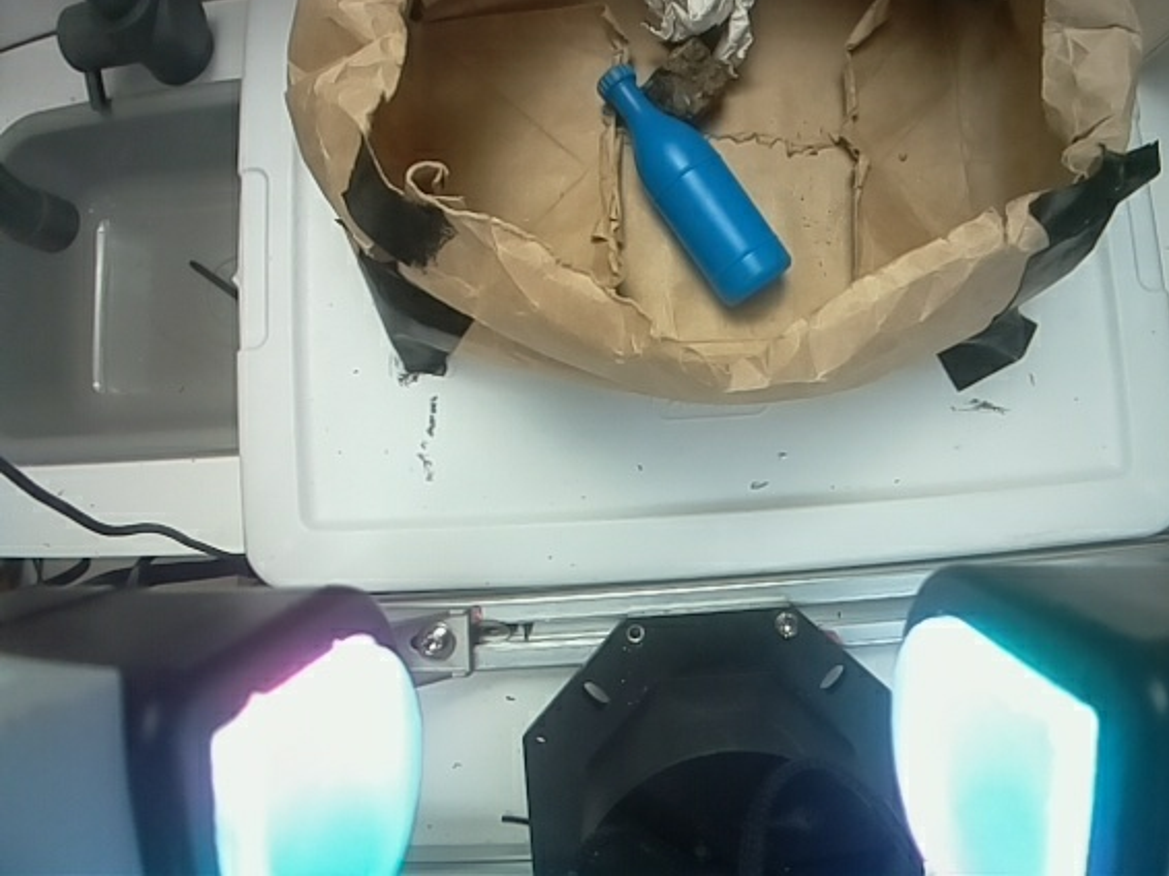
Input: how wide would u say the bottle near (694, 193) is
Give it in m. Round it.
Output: Around 0.03 m, I'd say.
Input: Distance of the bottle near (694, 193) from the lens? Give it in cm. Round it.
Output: 29 cm or so.
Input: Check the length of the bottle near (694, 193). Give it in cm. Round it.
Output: I'd say 12 cm.
